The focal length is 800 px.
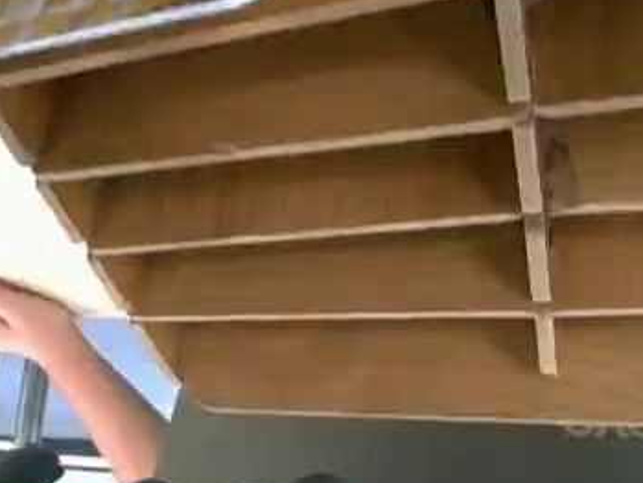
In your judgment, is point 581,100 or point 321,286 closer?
point 581,100

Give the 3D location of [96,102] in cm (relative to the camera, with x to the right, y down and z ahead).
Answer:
(-5.1, -3.2, 17.7)

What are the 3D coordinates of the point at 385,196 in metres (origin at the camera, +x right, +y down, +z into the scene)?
(0.012, -0.009, 0.174)

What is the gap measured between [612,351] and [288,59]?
101mm

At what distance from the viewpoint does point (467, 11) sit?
15.9cm

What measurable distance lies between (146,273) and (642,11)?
124 millimetres

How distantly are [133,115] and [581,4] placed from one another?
0.09m

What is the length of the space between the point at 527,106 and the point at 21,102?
10.2 centimetres

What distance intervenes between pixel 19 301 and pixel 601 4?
516mm

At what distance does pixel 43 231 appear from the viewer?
0.47 m

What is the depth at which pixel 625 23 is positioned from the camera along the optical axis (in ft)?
0.49

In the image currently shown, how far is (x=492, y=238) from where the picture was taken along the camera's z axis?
18.9cm

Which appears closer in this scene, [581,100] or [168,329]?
[581,100]

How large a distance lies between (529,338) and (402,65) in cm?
8.1

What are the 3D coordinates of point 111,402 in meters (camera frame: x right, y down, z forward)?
(-0.181, 0.139, 0.661)

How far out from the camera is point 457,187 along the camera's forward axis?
17.1 centimetres

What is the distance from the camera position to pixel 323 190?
7.04 inches

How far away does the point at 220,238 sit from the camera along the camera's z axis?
18.2 centimetres

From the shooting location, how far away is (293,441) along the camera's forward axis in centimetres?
29.8

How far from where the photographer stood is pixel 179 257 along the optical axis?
208mm
